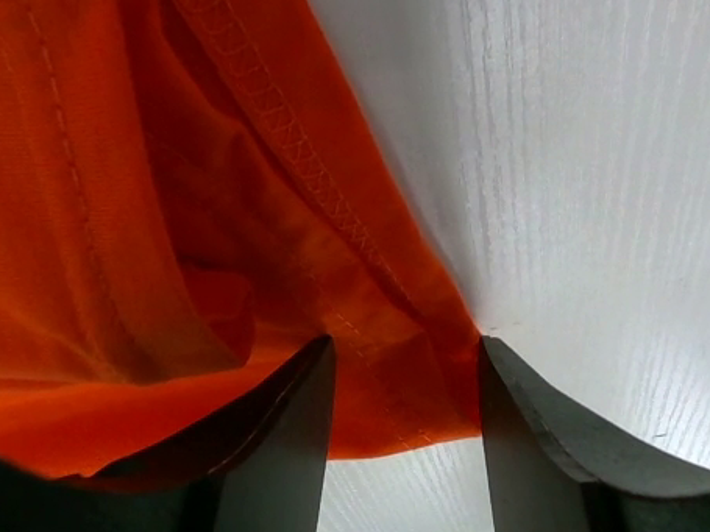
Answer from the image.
- Depth comparison between the surface at [620, 197] and the surface at [167, 312]: which is farther?
- The surface at [620, 197], by depth.
- From the surface at [428, 50], how far is the surface at [256, 33]? I need it in centimeters.
- It comes to 2.9 centimetres.
- Report the depth value at the surface at [428, 50]. I need it in centimeters.
- Depth: 10.4 centimetres.
- Between the surface at [124, 139] and the surface at [642, 217], what's closest to the camera?
- That would be the surface at [124, 139].
- Estimate depth: the surface at [49, 125]. I need it in centimeters.
- Maybe 8.5 centimetres.
- Need depth of the surface at [256, 33] from the camera. I need it in centimeters.
- It's roughly 9.8 centimetres from the lens.
